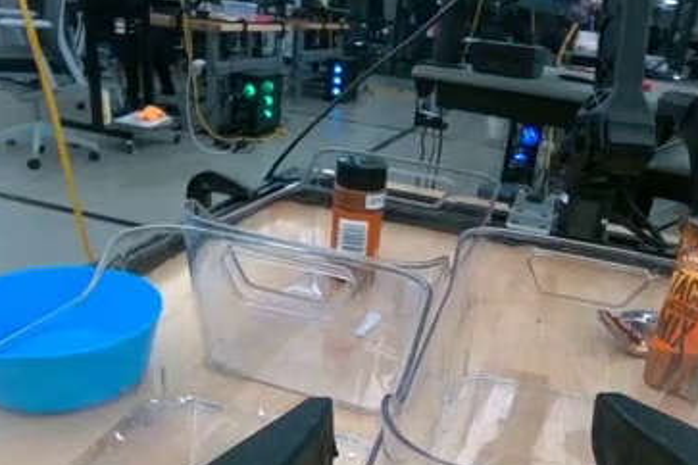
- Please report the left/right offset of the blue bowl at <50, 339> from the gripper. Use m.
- Left 0.236 meters
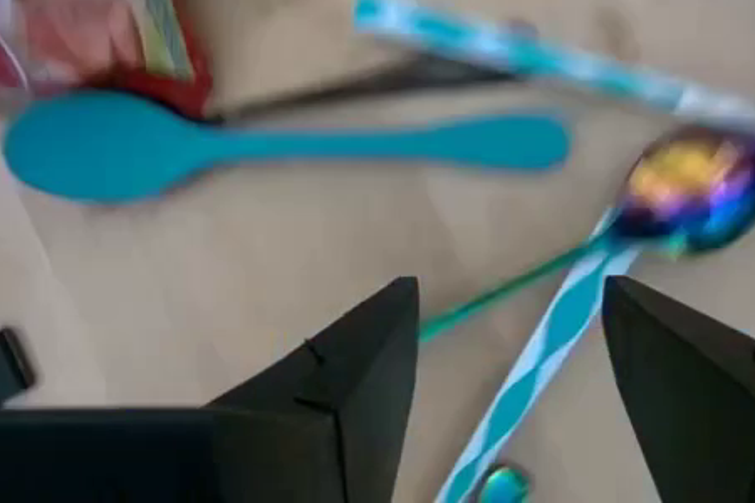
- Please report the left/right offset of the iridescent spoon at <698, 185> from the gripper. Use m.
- Right 0.057 meters
